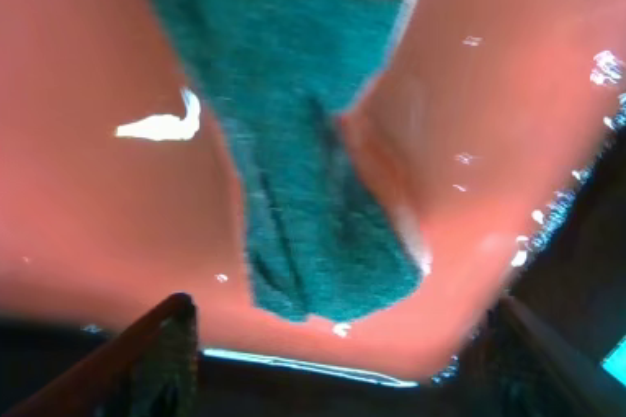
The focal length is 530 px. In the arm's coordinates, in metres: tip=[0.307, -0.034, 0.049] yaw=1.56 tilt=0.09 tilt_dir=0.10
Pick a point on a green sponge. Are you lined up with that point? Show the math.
Green sponge: pixel (281, 33)
Spot straight below the gripper: (339, 177)
Offset right in the picture ~ -0.012 m
Offset up in the picture ~ 0.038 m
Picture right, in the arm's axes = (cos(yaw), sin(yaw)) = (cos(1.56), sin(1.56)) = (0.011, 1.000)
Picture up, in the arm's axes = (-sin(yaw), cos(yaw)) = (-1.000, 0.011)
Move = offset right * picture right + offset up * picture up = -0.012 * (0.011, 1.000) + 0.038 * (-1.000, 0.011) = (-0.038, -0.012) m
New position = tip + move = (0.307, -0.034) + (-0.038, -0.012) = (0.269, -0.046) m
Length of the move = sqrt((-0.038)**2 + (-0.012)**2) = 0.040 m
Lined up (within 0.02 m)? 0.040 >= 0.02, so no
